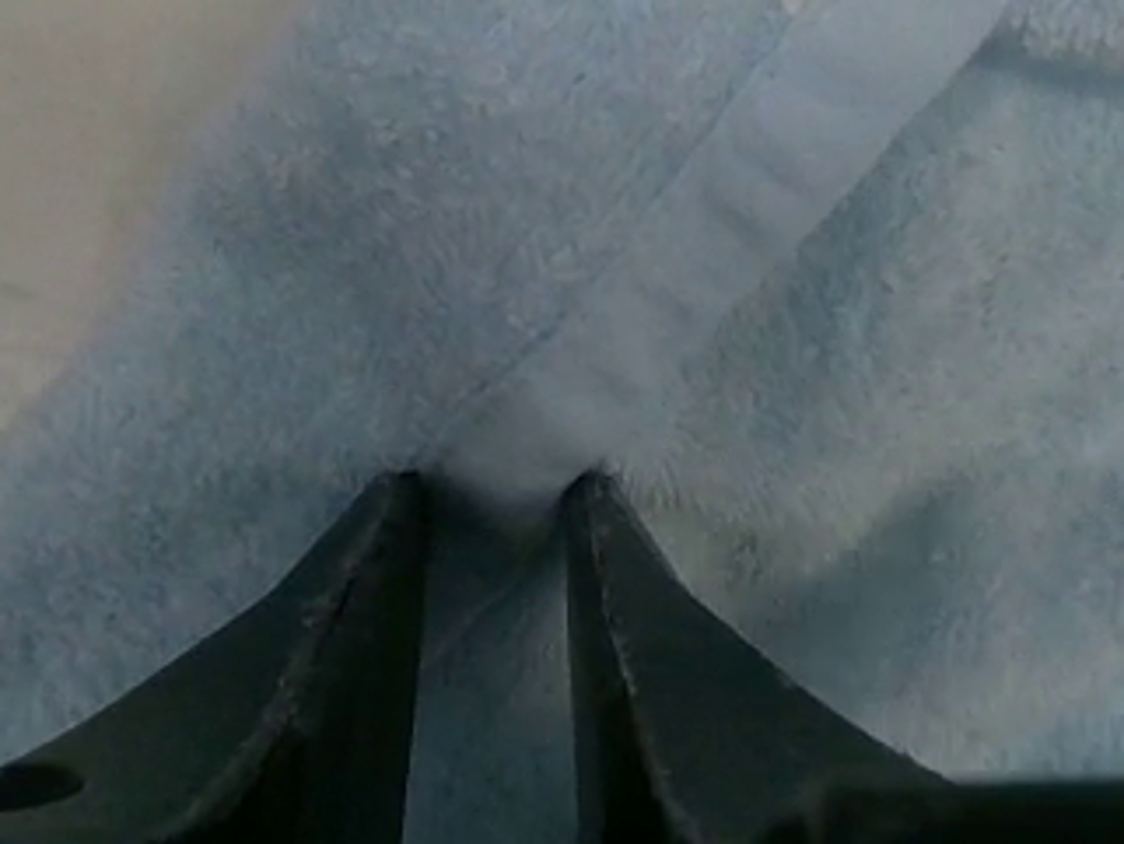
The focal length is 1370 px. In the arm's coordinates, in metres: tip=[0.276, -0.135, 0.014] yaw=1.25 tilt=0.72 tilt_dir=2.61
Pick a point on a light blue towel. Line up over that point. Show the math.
Light blue towel: at (1115, 327)
Going straight down, the gripper lands at: (484, 477)
Offset right in the image ≈ 0.079 m
Offset up in the image ≈ 0.016 m
Image right, in the arm's axes = (cos(yaw), sin(yaw)) = (cos(1.25), sin(1.25)) = (0.315, 0.949)
Image up, in the arm's axes = (-sin(yaw), cos(yaw)) = (-0.949, 0.315)
Move = offset right × image right + offset up × image up = 0.079 × (0.315, 0.949) + 0.016 × (-0.949, 0.315) = (0.010, 0.080) m
Target = tip + move = (0.276, -0.135) + (0.010, 0.080) = (0.286, -0.055) m
Distance to move = √(0.010² + 0.080²) = 0.081 m
Already lined up (within 0.02 m)? 0.081 ≥ 0.02, so no
